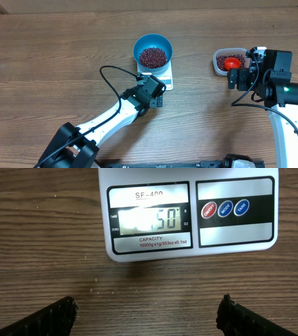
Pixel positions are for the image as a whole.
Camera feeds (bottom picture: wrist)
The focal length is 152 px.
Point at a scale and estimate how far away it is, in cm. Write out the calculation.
Pixel: (193, 214)
Endpoints: (102, 215), (278, 215)
Apparent span = 278 − 102 = 176 px
Actual span ≈ 15.1 cm
Distance from the camera = focal length × actual span ÷ apparent span = 152 × 15.1 ÷ 176 = 13.0 cm
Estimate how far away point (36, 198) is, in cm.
14.0
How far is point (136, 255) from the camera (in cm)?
12.8
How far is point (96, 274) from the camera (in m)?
0.14
